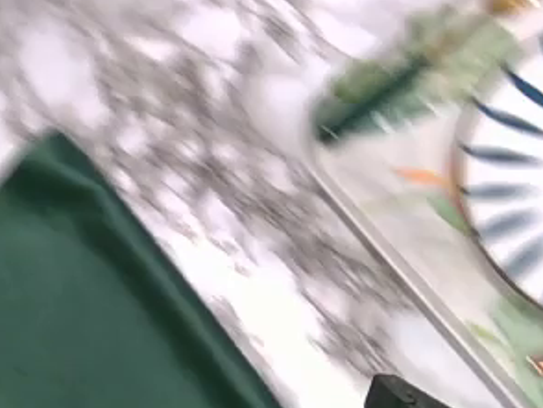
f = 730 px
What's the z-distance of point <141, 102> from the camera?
~52.2 centimetres.

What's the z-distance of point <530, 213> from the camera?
~42.9 centimetres.

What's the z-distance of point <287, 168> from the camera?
~48.4 centimetres.

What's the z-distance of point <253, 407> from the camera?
~42.2 centimetres.

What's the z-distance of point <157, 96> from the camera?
~52.2 centimetres.

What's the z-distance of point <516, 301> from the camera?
~42.1 centimetres.

